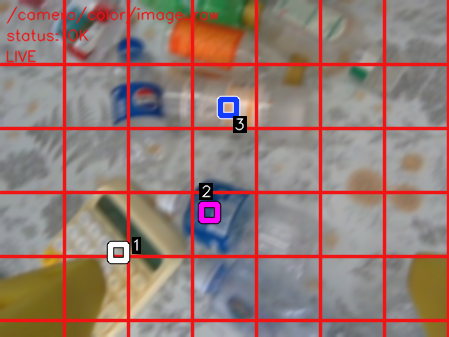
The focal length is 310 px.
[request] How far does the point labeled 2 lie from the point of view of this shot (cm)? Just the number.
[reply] 27.5
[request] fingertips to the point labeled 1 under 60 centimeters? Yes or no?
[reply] yes
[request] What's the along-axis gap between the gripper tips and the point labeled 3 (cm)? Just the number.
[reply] 22.8
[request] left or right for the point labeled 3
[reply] left
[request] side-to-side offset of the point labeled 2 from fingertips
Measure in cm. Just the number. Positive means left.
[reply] 4.0
